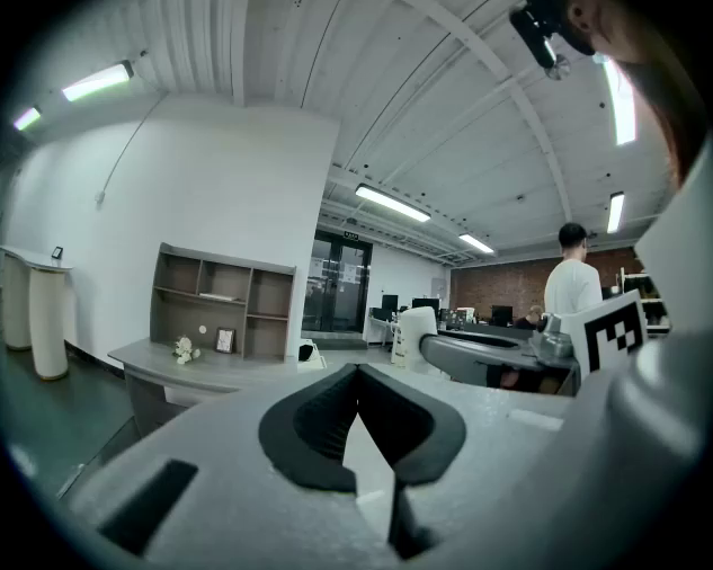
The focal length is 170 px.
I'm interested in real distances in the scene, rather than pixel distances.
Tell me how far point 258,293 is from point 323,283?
3026 mm

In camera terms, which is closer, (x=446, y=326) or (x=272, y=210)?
(x=272, y=210)

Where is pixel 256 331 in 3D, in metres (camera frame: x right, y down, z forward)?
(-0.655, 0.308, 0.999)

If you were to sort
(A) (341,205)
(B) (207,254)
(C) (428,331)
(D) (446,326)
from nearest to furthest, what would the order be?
(C) (428,331) → (B) (207,254) → (D) (446,326) → (A) (341,205)

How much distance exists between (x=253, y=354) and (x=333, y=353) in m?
2.640

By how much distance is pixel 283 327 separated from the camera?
107.6 cm

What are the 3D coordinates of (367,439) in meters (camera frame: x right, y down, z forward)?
(0.047, 0.643, 0.562)

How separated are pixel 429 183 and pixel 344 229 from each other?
6.667 ft

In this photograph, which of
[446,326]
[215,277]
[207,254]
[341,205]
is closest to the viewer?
[207,254]

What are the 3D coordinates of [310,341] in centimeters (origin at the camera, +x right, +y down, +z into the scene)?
(-60.1, 74.5, 211.6)

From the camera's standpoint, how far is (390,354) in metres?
3.701

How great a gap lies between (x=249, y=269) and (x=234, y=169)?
30.12 inches

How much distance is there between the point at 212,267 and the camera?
89.3 centimetres

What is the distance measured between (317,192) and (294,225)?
338 millimetres

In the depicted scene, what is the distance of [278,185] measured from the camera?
42.21 inches

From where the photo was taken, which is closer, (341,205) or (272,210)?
(272,210)

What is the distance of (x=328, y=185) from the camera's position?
2.449 metres

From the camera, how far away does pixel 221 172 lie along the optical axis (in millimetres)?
887

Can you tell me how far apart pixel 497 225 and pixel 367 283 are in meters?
3.190

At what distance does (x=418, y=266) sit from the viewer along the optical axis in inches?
194.70

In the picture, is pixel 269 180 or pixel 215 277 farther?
pixel 269 180

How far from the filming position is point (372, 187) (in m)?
1.866

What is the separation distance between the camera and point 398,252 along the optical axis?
464.0cm
